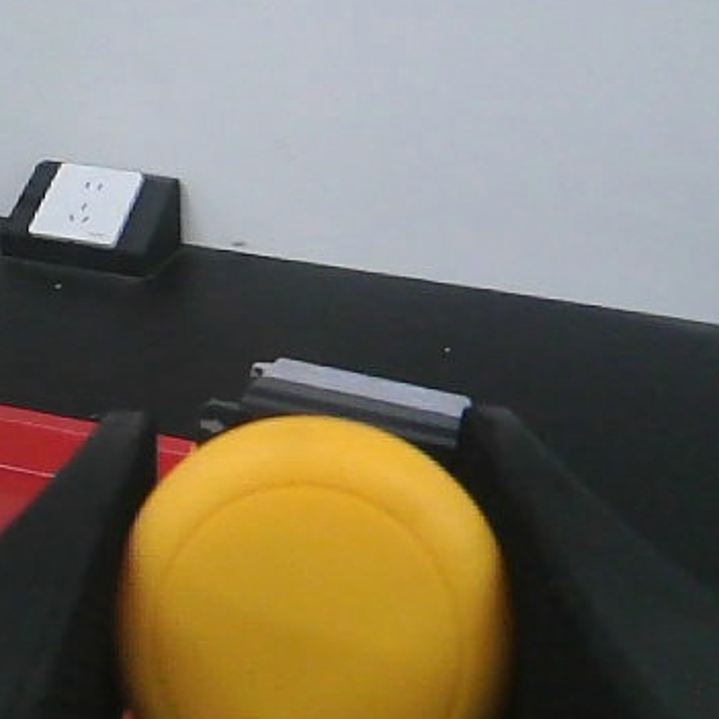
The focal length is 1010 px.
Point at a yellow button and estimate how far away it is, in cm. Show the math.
Location: (314, 590)
Opposite edges: (123, 585), (504, 585)
Apparent span = 504 − 123 = 381 px
Physical span ≈ 3.8 cm
Depth = focal length × physical span / apparent span = 1010 × 3.8 / 381 = 10.1 cm
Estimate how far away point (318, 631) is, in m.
0.094
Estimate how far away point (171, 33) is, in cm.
91.9
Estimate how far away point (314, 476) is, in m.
0.101
